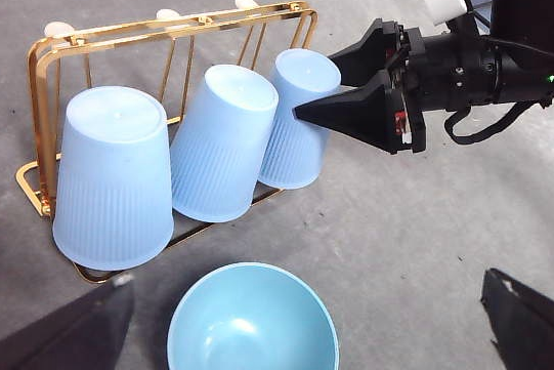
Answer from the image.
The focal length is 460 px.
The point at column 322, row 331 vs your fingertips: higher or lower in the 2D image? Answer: Lower.
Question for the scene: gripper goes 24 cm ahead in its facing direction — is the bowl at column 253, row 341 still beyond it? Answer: No.
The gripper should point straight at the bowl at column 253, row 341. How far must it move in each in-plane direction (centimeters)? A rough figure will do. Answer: Left: 5 cm, down: 18 cm.
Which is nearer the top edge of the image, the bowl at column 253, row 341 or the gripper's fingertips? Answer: The gripper's fingertips.
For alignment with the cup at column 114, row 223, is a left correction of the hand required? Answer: Yes.
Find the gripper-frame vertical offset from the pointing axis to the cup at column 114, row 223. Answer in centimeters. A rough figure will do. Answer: Down: 7 cm.
